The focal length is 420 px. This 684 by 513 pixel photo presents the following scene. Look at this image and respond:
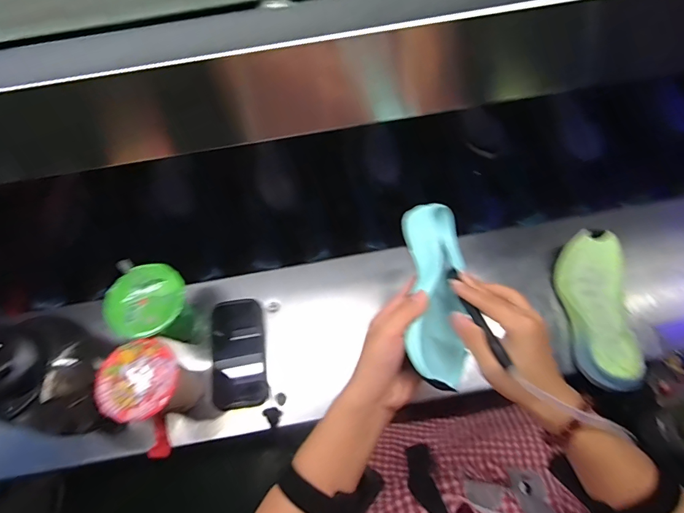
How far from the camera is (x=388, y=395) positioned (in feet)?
1.219

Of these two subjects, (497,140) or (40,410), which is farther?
(497,140)

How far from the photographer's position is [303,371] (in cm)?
63.9

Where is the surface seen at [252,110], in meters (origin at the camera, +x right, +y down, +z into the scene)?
(-0.122, -0.200, 0.575)

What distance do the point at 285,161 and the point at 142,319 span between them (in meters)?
0.355

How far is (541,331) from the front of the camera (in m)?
0.358

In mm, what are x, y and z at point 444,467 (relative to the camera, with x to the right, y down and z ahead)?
(134, 275, 545)

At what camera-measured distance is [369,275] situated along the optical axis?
68.5 centimetres

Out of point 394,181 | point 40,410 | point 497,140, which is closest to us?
point 40,410

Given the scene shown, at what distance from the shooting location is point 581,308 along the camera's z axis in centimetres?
62.0

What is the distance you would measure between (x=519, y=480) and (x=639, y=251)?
0.431 metres

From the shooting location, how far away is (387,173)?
0.778 m

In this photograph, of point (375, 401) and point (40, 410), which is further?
point (40, 410)

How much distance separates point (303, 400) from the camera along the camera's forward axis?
24.39 inches

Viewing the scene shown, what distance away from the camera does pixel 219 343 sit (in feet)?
2.537

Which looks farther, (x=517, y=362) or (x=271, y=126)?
(x=271, y=126)

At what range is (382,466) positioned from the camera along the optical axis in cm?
57.5

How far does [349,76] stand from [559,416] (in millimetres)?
443

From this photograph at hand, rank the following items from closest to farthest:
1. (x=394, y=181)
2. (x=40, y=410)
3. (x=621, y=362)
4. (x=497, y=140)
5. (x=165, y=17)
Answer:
1. (x=165, y=17)
2. (x=40, y=410)
3. (x=621, y=362)
4. (x=497, y=140)
5. (x=394, y=181)

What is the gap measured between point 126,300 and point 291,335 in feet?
0.783

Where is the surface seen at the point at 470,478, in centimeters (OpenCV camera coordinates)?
(15.0, 25.9, 49.0)

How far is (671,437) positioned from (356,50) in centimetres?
72.9

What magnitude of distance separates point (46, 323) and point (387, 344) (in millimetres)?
412
